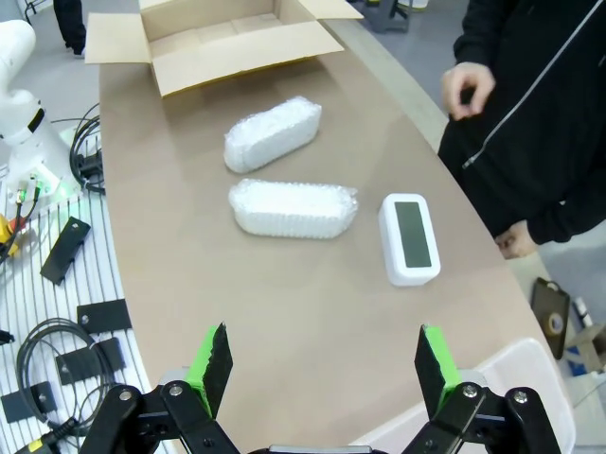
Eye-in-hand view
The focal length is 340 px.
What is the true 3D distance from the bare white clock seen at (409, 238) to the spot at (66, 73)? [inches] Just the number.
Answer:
103.9
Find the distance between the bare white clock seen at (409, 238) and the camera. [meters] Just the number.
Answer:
0.481
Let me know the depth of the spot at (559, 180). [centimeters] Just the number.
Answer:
50.2
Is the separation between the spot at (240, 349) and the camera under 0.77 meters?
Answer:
yes
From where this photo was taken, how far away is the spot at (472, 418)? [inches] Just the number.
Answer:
3.0
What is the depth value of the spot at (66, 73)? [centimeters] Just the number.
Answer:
188.7
